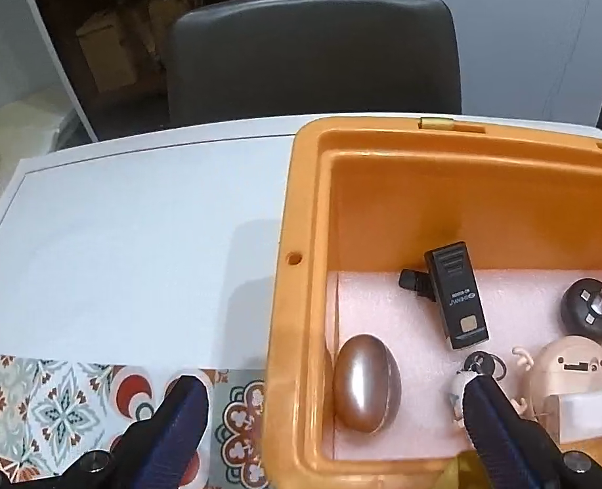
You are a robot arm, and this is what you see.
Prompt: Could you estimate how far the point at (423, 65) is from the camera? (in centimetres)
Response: 46.8 cm

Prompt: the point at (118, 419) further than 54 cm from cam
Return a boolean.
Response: false

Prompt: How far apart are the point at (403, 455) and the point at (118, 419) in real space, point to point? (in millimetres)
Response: 216 mm

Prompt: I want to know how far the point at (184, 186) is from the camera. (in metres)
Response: 0.412 m

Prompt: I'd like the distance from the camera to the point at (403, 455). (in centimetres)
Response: 23.3 cm

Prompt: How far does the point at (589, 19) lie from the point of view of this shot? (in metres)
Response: 0.629 m

